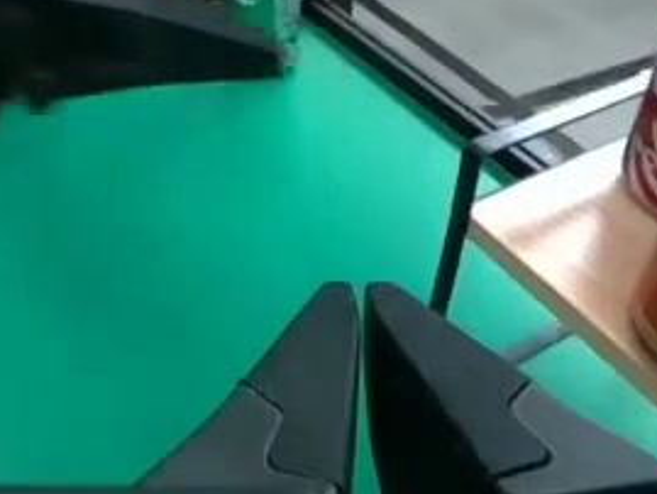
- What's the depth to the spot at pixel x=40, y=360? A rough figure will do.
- 0.45m
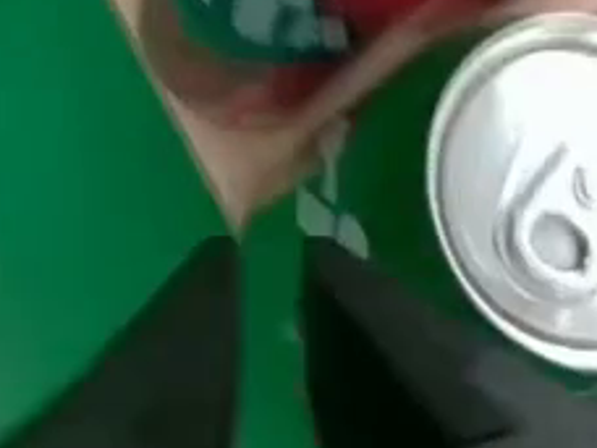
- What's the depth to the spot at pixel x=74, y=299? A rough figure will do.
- 0.37m
